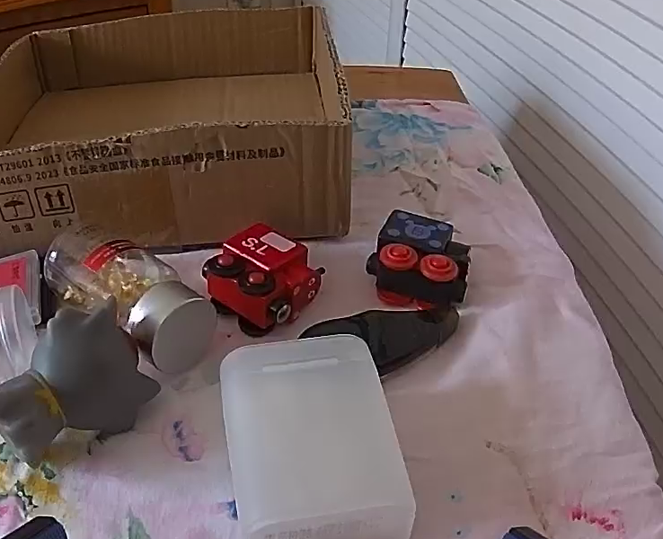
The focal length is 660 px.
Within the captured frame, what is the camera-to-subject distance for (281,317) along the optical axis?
1.070 feet

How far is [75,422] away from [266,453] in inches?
3.51

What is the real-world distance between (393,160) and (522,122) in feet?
0.875

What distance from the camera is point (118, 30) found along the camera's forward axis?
528 mm

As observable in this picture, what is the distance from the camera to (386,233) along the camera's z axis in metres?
0.358

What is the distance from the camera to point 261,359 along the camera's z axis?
0.265 meters

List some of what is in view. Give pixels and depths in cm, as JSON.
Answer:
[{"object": "frosted white box", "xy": [313, 449], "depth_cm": 23.3}, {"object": "black toy car", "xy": [421, 260], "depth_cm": 34.4}, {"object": "red toy train", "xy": [264, 278], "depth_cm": 32.2}, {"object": "pill bottle", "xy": [129, 287], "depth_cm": 29.8}]

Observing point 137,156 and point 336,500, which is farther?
point 137,156

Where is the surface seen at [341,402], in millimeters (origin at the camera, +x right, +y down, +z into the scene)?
(4, 50, 249)

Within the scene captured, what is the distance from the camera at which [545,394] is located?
303 millimetres

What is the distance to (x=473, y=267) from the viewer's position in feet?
1.230

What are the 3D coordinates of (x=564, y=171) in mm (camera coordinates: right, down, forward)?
(223, -99, 614)

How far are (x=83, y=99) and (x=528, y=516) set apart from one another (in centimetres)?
47.4

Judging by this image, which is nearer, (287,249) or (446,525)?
(446,525)

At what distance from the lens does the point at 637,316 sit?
528 mm

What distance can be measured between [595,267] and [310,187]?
0.339m

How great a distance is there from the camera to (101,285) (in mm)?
302

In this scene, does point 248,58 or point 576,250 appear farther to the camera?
point 576,250
